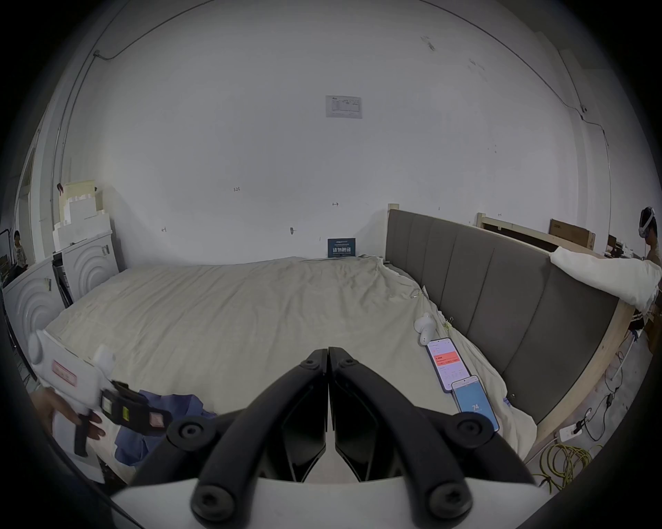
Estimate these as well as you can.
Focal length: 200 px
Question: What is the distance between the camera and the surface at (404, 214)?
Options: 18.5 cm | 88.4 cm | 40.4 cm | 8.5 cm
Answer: 88.4 cm

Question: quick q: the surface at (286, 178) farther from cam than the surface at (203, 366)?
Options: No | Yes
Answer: Yes

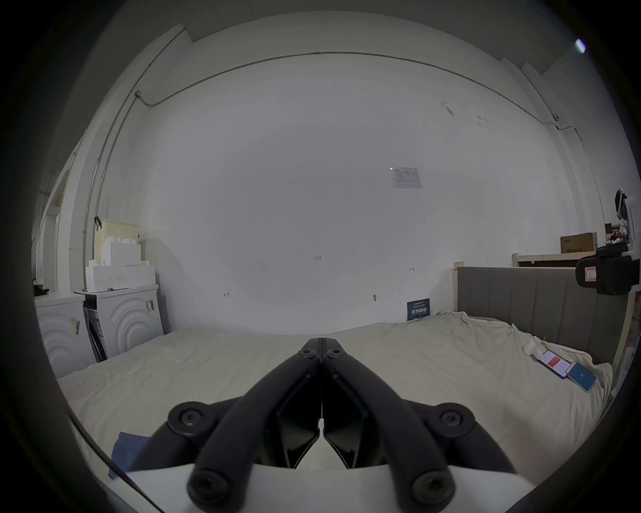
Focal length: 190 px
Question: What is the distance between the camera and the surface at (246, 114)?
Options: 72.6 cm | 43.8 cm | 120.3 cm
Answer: 120.3 cm

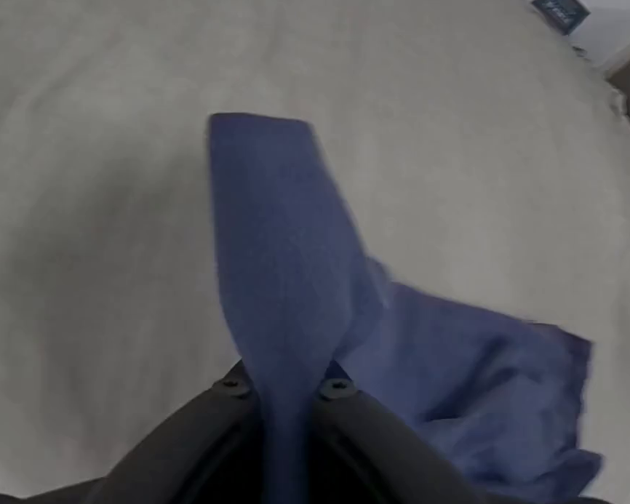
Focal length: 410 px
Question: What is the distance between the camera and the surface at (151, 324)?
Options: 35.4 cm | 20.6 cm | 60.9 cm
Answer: 20.6 cm

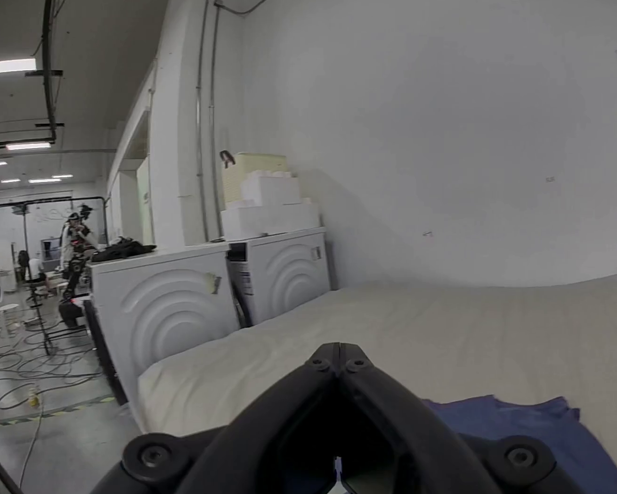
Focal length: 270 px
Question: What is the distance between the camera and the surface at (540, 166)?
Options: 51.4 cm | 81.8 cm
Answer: 81.8 cm

